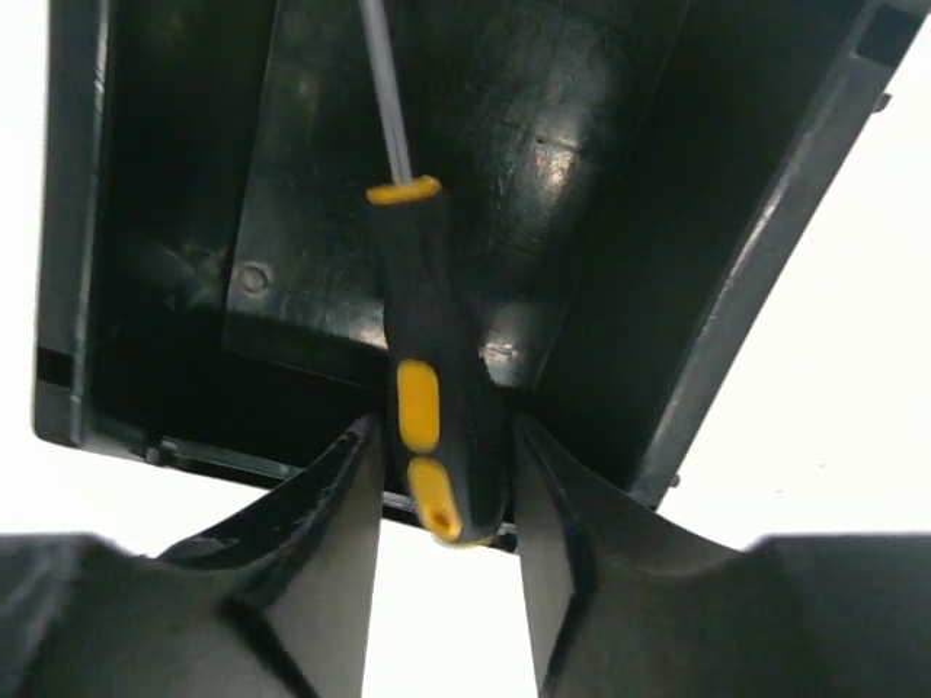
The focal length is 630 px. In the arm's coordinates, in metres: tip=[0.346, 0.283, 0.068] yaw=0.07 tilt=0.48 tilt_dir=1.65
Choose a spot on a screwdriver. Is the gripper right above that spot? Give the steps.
Screwdriver: at (425, 327)
Going straight down, the gripper lands at: (449, 429)
Offset right in the image ≈ -0.005 m
Offset up in the image ≈ 0.030 m
Image right, in the arm's axes = (cos(yaw), sin(yaw)) = (cos(0.07), sin(0.07)) = (0.998, 0.070)
Image up, in the arm's axes = (-sin(yaw), cos(yaw)) = (-0.070, 0.998)
Move = offset right × image right + offset up × image up = -0.005 × (0.998, 0.070) + 0.030 × (-0.070, 0.998) = (-0.007, 0.030) m
New position = tip + move = (0.346, 0.283) + (-0.007, 0.030) = (0.339, 0.313) m
Length of the move = √((-0.007)² + 0.030²) = 0.031 m
Lined up (within 0.02 m)? 0.031 ≥ 0.02, so no
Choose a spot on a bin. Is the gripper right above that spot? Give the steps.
Bin: at (143, 217)
Going straight down, the gripper lands at: (449, 429)
Offset right in the image ≈ -0.057 m
Offset up in the image ≈ 0.053 m
Image right, in the arm's axes = (cos(yaw), sin(yaw)) = (cos(0.07), sin(0.07)) = (0.998, 0.070)
Image up, in the arm's axes = (-sin(yaw), cos(yaw)) = (-0.070, 0.998)
Move = offset right × image right + offset up × image up = -0.057 × (0.998, 0.070) + 0.053 × (-0.070, 0.998) = (-0.061, 0.049) m
New position = tip + move = (0.346, 0.283) + (-0.061, 0.049) = (0.285, 0.332) m
Length of the move = √((-0.061)² + 0.049²) = 0.078 m
Lined up (within 0.02 m)? 0.078 ≥ 0.02, so no
